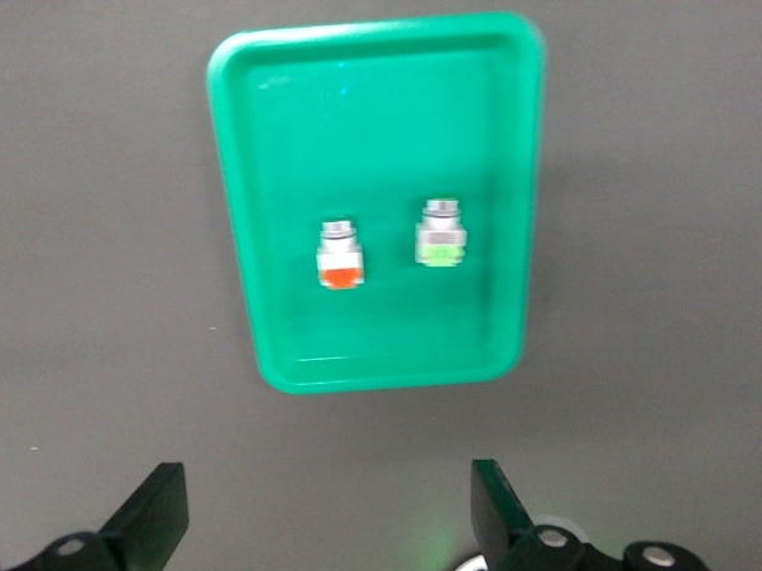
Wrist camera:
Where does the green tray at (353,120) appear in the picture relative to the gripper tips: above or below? In the picture, the green tray at (353,120) is above the gripper tips.
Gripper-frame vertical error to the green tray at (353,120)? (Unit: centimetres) Move 20 cm up.
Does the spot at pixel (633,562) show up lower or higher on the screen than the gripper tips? In the photo, the spot at pixel (633,562) appears lower than the gripper tips.
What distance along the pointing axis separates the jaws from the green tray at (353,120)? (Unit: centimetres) 28 cm along the approach axis.
